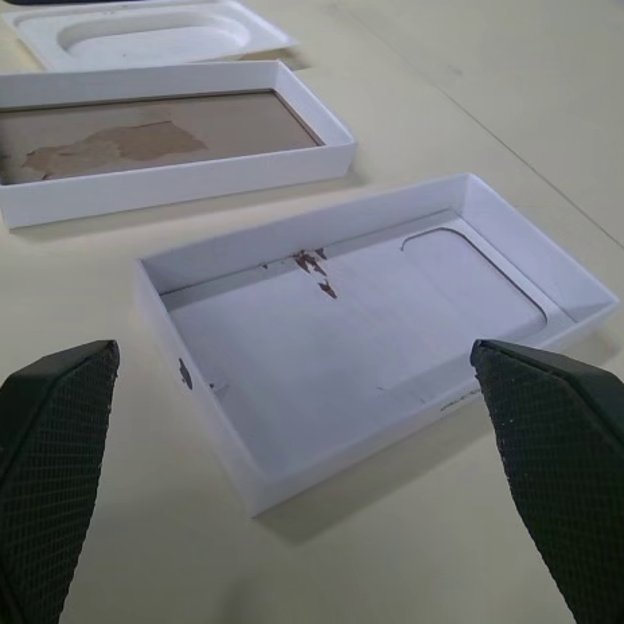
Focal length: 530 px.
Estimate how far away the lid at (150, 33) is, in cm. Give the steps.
Physical size ≈ 16.6 cm
Opposite edges: (23, 41), (273, 26)
Apparent size = √((273 − 23)² + (41 − 26)²) = 250 px
Depth = focal length × physical size ÷ apparent size = 530 × 16.6 ÷ 250 = 35.2 cm
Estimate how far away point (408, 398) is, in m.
0.184
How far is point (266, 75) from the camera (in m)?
0.318
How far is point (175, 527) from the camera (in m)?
0.148
